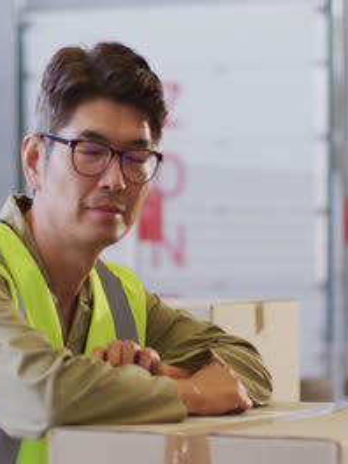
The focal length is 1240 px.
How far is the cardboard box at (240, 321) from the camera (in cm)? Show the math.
Edge pixels: (165, 302), (298, 302)
Physical size ≈ 31.3 cm
Apparent size = 298 − 165 = 133 px
Distance from the camera = focal length × physical size ÷ apparent size = 1240 × 31.3 ÷ 133 = 291.8 cm
